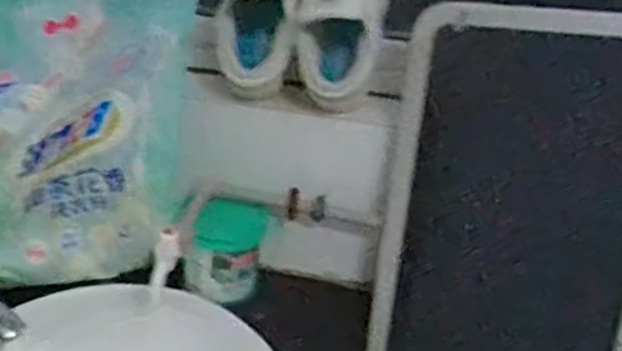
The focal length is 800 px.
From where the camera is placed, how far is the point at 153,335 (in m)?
0.997

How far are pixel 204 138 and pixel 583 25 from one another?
49.7cm

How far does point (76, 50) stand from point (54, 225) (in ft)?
0.864

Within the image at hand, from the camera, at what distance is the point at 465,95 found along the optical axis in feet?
3.710

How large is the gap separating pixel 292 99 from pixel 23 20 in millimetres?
374

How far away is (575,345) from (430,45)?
0.487 meters

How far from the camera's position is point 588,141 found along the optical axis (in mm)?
1061

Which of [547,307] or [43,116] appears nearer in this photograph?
[43,116]

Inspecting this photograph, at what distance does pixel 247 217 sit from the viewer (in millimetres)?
1145

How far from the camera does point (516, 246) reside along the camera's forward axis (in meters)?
1.190

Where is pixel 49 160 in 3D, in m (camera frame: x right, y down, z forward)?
(-0.350, -0.020, 1.034)

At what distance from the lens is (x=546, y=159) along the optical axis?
1101 mm

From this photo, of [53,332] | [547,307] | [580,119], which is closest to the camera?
[53,332]

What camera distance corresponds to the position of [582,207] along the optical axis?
110.2 centimetres

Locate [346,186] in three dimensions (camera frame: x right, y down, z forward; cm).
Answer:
(4.7, 1.6, 112.5)

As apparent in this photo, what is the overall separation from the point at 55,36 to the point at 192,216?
0.327m

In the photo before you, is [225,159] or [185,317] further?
[225,159]

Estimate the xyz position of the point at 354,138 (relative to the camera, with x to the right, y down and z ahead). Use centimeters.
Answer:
(5.6, -5.1, 110.4)

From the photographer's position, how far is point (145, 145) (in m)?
1.095

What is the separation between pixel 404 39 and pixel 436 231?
13.71 inches

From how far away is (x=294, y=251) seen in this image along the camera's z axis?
1.163 meters

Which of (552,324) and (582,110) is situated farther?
(552,324)

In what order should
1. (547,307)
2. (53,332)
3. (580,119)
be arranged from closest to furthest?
1. (53,332)
2. (580,119)
3. (547,307)
